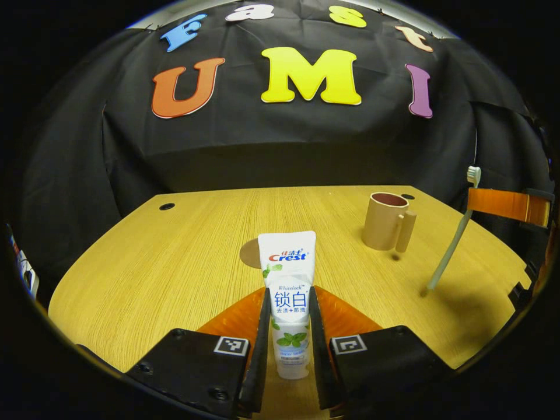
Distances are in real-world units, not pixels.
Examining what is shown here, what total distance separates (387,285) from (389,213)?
13.0cm

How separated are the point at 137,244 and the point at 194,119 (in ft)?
1.604

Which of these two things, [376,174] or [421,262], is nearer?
[421,262]

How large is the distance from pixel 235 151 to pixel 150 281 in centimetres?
51.2

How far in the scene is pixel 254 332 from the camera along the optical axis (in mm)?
83

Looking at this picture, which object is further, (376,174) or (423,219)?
(376,174)

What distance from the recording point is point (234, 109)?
0.538 metres

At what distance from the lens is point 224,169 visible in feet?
2.054

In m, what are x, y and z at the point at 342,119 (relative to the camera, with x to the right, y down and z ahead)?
(0.214, -0.368, 0.566)

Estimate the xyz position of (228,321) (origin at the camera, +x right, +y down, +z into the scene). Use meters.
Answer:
(-0.033, 0.077, 0.092)

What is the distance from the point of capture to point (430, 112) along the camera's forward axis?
0.482 meters

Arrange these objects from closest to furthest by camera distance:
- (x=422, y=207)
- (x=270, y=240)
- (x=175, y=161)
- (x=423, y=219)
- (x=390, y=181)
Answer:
(x=270, y=240), (x=423, y=219), (x=422, y=207), (x=175, y=161), (x=390, y=181)

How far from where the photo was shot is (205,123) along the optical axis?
54.7 cm

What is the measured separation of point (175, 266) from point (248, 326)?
25.8cm

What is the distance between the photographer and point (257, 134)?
578mm

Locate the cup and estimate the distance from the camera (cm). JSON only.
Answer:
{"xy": [384, 221], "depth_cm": 27.7}

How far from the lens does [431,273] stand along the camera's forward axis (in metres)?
0.226

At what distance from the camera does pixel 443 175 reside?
2.004 ft
